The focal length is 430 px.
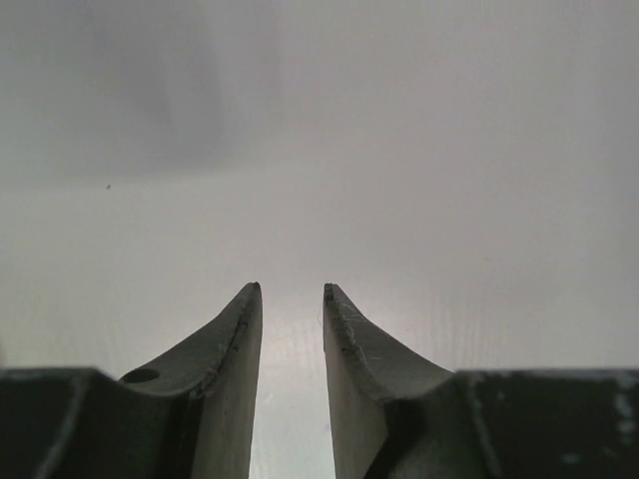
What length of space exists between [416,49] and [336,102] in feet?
0.14

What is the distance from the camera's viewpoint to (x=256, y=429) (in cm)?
22.8

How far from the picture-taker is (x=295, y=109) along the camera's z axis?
0.18 metres

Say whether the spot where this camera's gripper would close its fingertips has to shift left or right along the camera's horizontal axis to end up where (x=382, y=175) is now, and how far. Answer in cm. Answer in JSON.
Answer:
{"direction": "right", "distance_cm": 4.0}

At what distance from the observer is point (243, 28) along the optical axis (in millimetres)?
167

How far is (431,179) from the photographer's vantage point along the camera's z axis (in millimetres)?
214

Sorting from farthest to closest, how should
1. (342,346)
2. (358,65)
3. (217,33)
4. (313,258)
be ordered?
1. (313,258)
2. (358,65)
3. (217,33)
4. (342,346)

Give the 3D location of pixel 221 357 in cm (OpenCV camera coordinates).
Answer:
(-1.9, 2.3, 8.2)

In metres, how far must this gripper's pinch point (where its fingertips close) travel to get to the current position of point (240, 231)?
0.06

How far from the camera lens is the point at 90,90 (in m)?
0.16

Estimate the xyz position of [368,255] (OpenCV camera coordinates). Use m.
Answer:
(0.024, 0.008, 0.216)

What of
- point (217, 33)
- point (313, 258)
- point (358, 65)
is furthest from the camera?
point (313, 258)

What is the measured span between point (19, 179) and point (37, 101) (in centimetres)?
3.1

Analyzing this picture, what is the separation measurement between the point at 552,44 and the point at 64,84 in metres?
0.22

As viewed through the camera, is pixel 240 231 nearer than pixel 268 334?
Yes

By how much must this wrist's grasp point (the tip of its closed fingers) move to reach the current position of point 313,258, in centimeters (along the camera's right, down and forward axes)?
(0.7, -0.9, 5.8)

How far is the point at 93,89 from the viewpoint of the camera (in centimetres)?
15.7

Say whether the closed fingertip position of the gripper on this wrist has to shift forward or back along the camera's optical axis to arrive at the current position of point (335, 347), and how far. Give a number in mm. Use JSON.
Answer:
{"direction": "back", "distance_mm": 48}

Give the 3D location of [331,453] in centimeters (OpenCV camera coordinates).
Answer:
(0.7, 12.5, 25.0)

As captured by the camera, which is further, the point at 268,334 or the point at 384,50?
the point at 268,334

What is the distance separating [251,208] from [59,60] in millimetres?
91

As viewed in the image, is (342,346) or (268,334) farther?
(268,334)

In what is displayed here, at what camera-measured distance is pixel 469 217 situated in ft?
0.75

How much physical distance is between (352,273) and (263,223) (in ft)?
0.18

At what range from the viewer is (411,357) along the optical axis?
0.280 feet

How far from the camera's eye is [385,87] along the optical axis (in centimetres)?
19.2

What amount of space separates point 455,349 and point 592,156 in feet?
0.43
